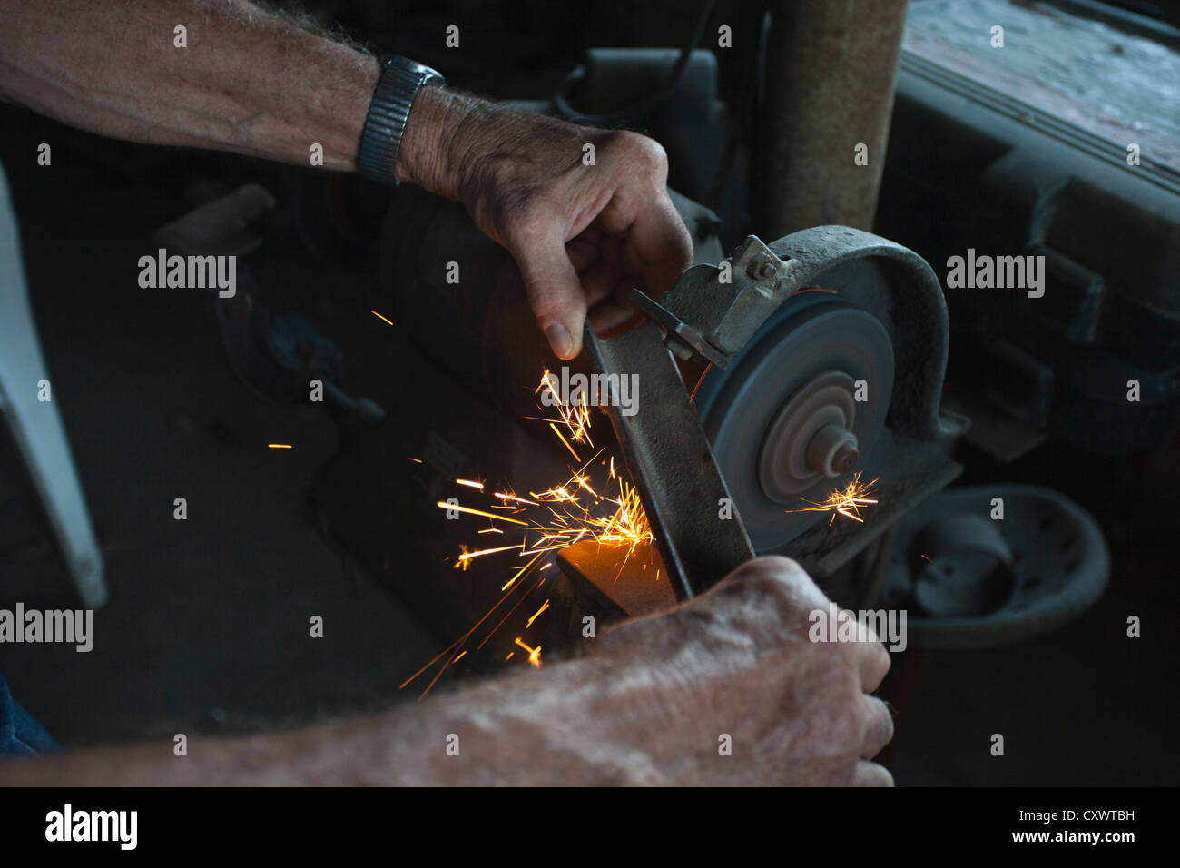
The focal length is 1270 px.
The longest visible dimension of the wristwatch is 3 inches.
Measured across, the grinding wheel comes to 5 inches.
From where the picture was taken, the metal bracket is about 23 inches away.
